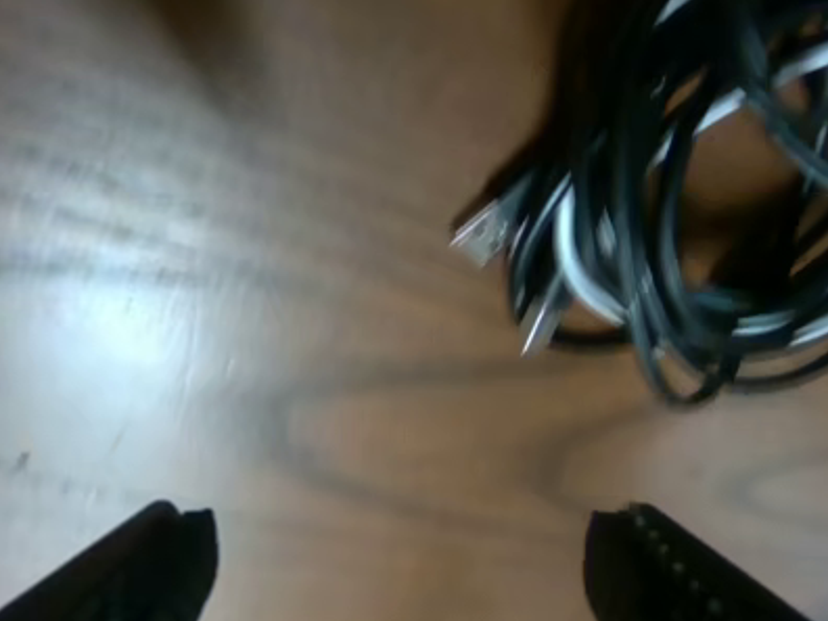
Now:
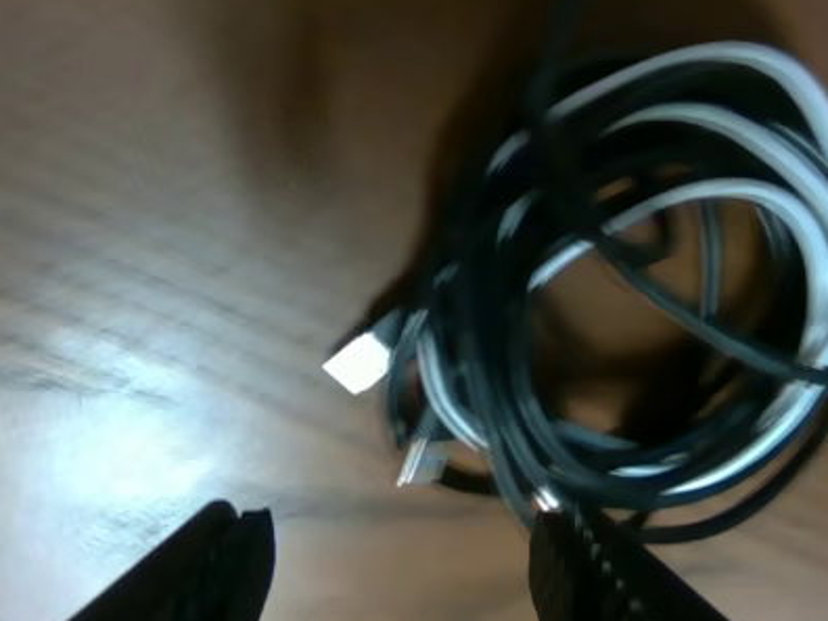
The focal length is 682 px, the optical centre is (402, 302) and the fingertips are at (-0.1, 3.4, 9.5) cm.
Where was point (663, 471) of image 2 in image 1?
[777, 327]
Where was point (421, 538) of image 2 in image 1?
[519, 390]
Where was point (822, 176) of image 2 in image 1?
out of view
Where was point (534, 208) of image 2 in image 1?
[687, 63]
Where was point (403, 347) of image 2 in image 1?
[535, 219]
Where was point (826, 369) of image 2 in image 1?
out of view
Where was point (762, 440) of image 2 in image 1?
out of view
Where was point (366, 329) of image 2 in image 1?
[492, 201]
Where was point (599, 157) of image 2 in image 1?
[776, 5]
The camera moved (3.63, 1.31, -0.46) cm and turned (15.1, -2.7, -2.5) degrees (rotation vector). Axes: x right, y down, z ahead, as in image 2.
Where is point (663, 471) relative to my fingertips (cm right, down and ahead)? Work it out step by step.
Same point in image 1: (777, 327)
Lens distortion: small
With the camera's turn undone = (777, 327) rotated by (-15.1, 2.7, 2.5) degrees = (835, 535)
Shift in x = 835 − 663 = 172 px
Pixels from centre = 835 − 402 = 433 px
Depth = (focal length × move right − pixels from centre × move ahead) ÷ shift = (682 × 3.63 − 433 × (-0.46)) ÷ 172 = (2475.66 − (-199.18)) ÷ 172 = 2674.84 ÷ 172 = 15.6 cm
Right of the camera = (x − centre x) × depth ÷ focal length = (663 − 402) × 15.6 ÷ 682 = 6.0 cm
Down from the camera = (y − centre y) × depth ÷ focal length = (471 − 302) × 15.6 ÷ 682 = 3.9 cm
Offset = (right, down, depth) − fingertips = (6.0, 3.9, 15.6) − (-0.1, 3.4, 9.5) = (6.1, 0.5, 6.1) cm
Would closing now pinch that exact spot? no
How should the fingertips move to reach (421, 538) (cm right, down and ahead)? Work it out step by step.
Same point in image 1: (519, 390)
Lens distortion: small
With the camera's turn undone = (519, 390) rotated by (-15.1, 2.7, 2.5) degrees = (554, 592)
Shift in x = 554 − 421 = 133 px
Pixels from centre = 554 − 402 = 152 px
Depth = (focal length × move right − pixels from centre × move ahead) ÷ shift = (682 × 3.63 − 152 × (-0.46)) ÷ 133 = (2475.66 − (-69.92)) ÷ 133 = 2545.58 ÷ 133 = 19.1 cm
Right of the camera = (x − centre x) × depth ÷ focal length = (421 − 402) × 19.1 ÷ 682 = 0.5 cm
Down from the camera = (y − centre y) × depth ÷ focal length = (538 − 302) × 19.1 ÷ 682 = 6.6 cm
Offset = (right, down, depth) − fingertips = (0.5, 6.6, 19.1) − (-0.1, 3.4, 9.5) = (0.6, 3.2, 9.6) cm
Would closing now pinch that exact spot? no
